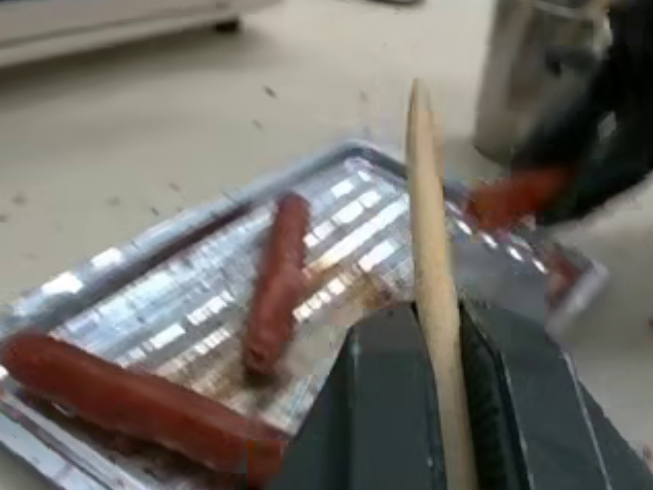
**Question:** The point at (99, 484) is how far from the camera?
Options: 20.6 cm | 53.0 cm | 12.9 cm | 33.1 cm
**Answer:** 20.6 cm

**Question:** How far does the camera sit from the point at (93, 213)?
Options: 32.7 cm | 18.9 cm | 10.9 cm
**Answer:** 32.7 cm

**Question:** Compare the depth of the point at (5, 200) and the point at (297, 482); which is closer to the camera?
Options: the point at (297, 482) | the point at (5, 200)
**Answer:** the point at (297, 482)

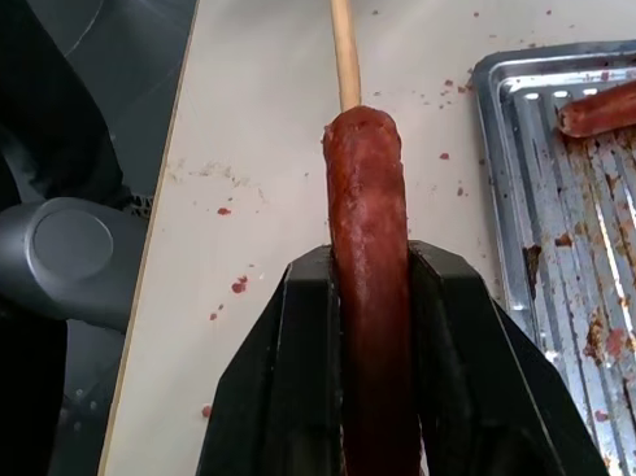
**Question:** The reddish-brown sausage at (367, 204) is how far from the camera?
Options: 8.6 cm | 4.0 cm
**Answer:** 8.6 cm

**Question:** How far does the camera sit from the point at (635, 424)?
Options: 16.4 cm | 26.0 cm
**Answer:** 16.4 cm

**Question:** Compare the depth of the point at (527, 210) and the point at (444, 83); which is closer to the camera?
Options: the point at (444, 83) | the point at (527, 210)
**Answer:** the point at (527, 210)

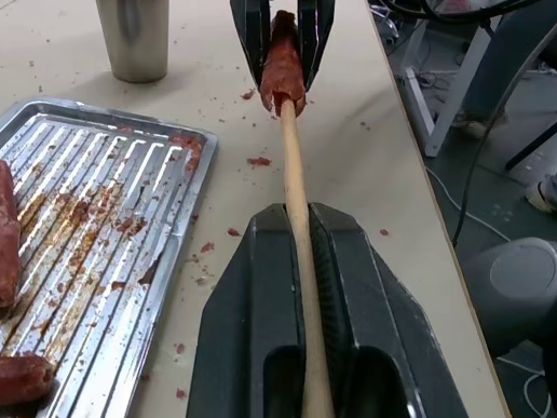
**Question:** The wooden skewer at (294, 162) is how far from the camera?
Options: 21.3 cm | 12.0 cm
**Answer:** 12.0 cm

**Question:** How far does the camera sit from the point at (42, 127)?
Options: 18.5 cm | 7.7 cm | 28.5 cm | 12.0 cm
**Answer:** 28.5 cm

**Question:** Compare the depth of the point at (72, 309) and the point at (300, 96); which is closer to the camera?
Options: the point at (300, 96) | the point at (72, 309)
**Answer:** the point at (300, 96)

